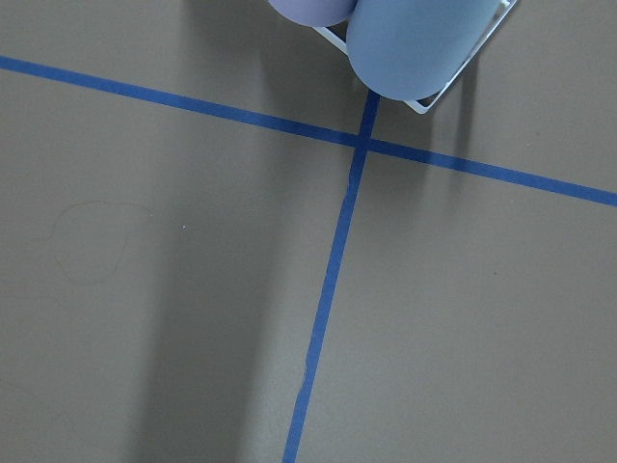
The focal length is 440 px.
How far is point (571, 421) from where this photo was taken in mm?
350

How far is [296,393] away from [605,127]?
323 millimetres

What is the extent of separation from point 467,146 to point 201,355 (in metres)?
0.269

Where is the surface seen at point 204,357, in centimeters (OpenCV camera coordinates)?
(-8.3, 10.2, 35.7)

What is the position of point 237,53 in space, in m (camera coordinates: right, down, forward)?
(-0.057, -0.141, 0.356)

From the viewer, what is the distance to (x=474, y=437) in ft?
1.154

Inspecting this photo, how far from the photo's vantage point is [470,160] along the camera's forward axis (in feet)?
1.154

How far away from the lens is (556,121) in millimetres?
350

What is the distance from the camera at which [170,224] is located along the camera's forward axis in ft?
1.174

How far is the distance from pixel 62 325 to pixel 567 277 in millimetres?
406

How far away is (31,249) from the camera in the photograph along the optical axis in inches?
14.19

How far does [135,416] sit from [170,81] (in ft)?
0.890

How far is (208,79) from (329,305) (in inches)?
8.06

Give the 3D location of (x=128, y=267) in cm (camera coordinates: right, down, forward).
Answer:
(-14.5, 3.0, 35.9)

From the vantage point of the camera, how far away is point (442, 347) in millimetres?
352

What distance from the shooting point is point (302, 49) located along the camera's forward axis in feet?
1.164

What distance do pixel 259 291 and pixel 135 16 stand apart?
0.243 metres

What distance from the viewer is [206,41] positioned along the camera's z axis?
357 millimetres
